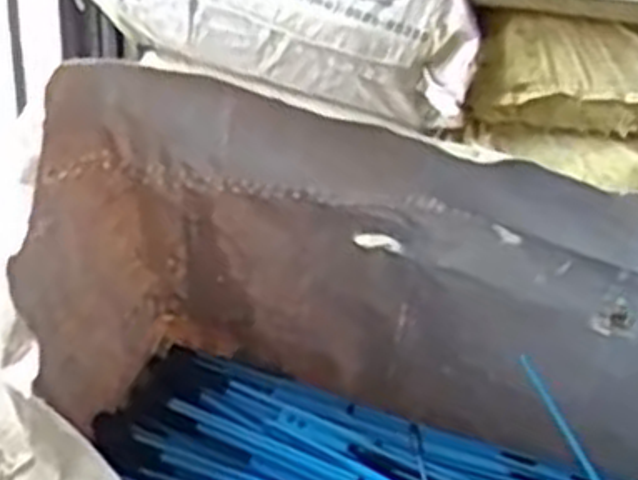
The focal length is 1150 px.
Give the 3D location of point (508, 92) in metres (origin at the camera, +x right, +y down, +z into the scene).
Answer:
(0.213, -0.166, 1.285)

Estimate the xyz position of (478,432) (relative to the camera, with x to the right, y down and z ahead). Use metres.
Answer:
(0.096, 0.115, 0.680)

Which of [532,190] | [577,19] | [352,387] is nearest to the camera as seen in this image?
[532,190]

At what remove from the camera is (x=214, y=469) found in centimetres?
55.8

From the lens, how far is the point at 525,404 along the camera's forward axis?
0.652 m

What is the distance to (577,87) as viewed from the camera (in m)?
1.252

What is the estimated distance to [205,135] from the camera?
1.960 feet

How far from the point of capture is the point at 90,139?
578mm

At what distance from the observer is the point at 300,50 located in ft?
4.152

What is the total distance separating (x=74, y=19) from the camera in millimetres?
1362

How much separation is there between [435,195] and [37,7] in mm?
871

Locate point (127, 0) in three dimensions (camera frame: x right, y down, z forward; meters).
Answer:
(-0.215, -0.269, 1.321)

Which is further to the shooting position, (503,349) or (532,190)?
(503,349)

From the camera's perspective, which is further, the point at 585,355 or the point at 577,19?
the point at 577,19

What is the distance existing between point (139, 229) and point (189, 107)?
87 mm

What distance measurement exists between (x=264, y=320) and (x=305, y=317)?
25 mm

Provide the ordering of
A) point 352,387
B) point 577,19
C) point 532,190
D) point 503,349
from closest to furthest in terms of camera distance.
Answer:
point 532,190 → point 503,349 → point 352,387 → point 577,19

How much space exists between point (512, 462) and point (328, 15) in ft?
2.425

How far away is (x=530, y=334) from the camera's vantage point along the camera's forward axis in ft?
2.041

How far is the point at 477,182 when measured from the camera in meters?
0.582

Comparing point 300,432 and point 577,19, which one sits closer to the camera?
point 300,432

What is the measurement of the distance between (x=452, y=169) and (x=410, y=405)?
0.177 meters
